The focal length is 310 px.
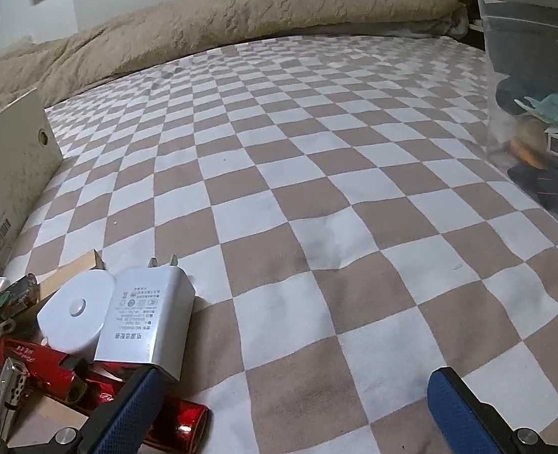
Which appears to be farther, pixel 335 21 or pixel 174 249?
pixel 335 21

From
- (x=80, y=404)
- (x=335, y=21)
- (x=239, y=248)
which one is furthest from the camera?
(x=335, y=21)

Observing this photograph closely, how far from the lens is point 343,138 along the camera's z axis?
258 mm

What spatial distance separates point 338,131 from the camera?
0.889 ft

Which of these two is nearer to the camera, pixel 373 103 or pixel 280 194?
pixel 280 194

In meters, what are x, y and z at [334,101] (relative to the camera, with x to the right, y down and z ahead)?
(0.061, -0.149, 0.340)

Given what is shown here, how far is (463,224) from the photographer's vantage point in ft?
0.532

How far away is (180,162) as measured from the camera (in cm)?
25.8

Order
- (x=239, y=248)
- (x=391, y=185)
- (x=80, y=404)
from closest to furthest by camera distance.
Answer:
(x=80, y=404), (x=239, y=248), (x=391, y=185)

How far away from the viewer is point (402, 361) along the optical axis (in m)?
0.102

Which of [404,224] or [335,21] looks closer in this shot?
[404,224]

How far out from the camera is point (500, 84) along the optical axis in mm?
210

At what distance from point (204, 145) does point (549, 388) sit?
0.303m

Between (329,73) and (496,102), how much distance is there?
0.950 ft

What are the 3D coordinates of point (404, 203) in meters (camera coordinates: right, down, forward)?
(0.077, -0.017, 0.182)

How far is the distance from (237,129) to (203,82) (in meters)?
0.266

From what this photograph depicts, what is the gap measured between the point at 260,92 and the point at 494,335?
0.391 m

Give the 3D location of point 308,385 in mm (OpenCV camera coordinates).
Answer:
(10, 56, 101)

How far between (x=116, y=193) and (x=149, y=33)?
32.03 inches

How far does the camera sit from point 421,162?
8.70 inches

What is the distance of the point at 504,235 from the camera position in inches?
5.97

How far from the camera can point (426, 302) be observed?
0.123 meters

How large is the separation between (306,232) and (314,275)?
31 millimetres
